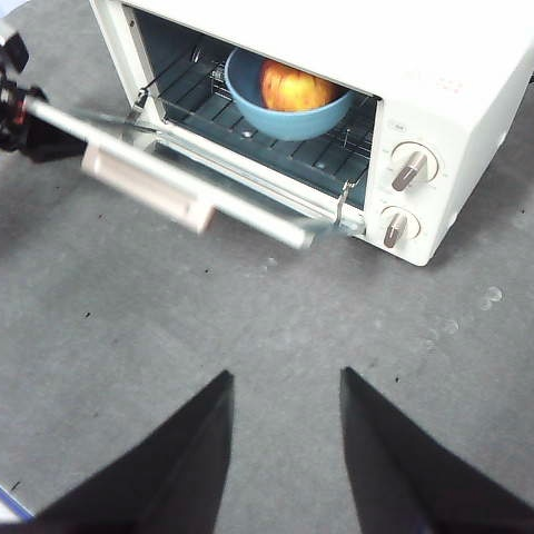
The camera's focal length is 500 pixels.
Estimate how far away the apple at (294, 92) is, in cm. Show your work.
Physical size ≈ 6.1 cm
Edge pixels: (260, 81), (327, 103)
Size in the image = √((327 − 260)² + (103 − 81)²) = 71 px
Distance = focal length × physical size ÷ size in the image = 500 × 6.1 ÷ 71 = 43.0 cm
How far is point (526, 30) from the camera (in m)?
0.372
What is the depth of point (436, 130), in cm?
34.3
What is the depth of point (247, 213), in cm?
36.7
